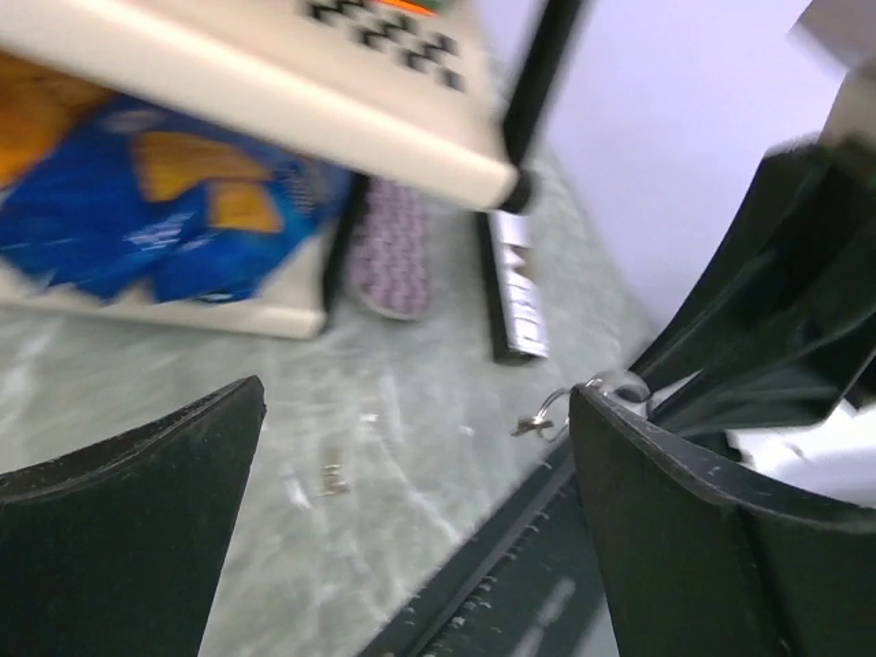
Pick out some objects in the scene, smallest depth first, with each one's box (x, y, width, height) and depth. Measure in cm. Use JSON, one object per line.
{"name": "white shelf rack", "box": [0, 0, 516, 209], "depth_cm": 22.6}
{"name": "blue plastic bag", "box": [0, 97, 352, 205], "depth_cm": 27.2}
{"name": "white shelf rack", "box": [0, 235, 328, 104], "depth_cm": 39.6}
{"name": "gray patterned object", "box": [0, 156, 652, 501], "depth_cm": 44.2}
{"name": "gray patterned object", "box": [348, 179, 82, 141], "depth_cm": 48.3}

